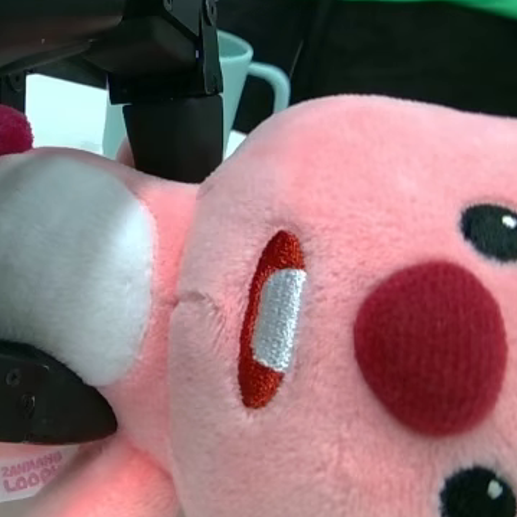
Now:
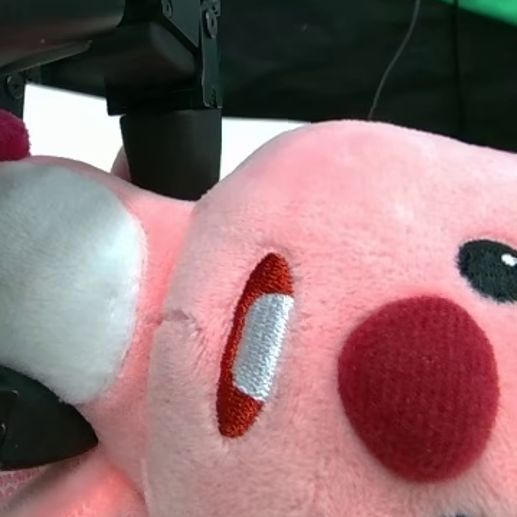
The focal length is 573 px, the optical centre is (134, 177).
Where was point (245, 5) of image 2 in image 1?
[512, 93]
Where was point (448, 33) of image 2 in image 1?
out of view
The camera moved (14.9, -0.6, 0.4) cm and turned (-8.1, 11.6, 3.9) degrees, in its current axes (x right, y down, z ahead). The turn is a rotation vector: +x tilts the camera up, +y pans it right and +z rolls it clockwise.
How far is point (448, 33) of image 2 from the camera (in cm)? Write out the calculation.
Same point in image 1: out of view, so can't triangulate
Depth ≈ 69.1 cm
